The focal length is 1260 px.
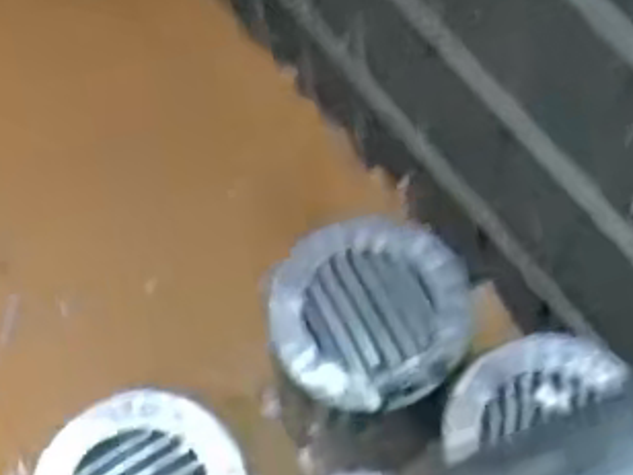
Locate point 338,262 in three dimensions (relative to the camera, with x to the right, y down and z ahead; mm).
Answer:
(10, 11, 563)

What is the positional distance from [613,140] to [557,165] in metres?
0.051

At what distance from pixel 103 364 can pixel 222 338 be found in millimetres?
65

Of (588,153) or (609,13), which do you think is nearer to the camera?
(609,13)

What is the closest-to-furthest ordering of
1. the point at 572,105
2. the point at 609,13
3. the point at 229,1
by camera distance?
the point at 609,13, the point at 572,105, the point at 229,1

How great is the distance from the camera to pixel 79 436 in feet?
1.748

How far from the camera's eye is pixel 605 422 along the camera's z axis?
259 millimetres

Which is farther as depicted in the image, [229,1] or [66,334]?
[229,1]

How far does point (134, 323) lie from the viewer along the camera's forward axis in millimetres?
668

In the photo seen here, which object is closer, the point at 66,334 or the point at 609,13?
the point at 609,13

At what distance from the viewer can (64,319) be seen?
67.3cm

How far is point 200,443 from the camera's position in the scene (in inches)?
20.87

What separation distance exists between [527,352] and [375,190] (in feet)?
0.620

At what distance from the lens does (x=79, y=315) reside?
672 millimetres

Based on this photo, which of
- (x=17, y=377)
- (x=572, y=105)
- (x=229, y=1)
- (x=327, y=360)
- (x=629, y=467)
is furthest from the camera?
(x=229, y=1)

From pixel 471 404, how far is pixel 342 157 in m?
0.213

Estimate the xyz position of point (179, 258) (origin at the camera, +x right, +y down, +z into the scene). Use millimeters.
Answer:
(-74, 11, 679)

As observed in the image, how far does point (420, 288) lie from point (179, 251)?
0.173m

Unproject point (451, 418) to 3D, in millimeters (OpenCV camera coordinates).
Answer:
(57, 77, 545)

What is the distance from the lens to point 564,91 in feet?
1.529

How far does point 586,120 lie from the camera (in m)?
0.462

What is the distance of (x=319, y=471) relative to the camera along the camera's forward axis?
2.090ft

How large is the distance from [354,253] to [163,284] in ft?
0.490
